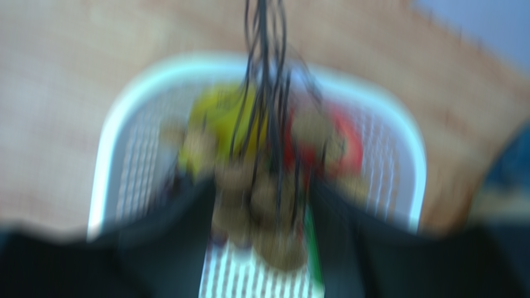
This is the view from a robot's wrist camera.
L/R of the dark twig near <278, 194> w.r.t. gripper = right
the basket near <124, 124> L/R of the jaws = left
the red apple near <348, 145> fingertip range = 0.092 m
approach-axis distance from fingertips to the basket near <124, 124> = 0.040 m
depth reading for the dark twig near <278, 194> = 0.151 m
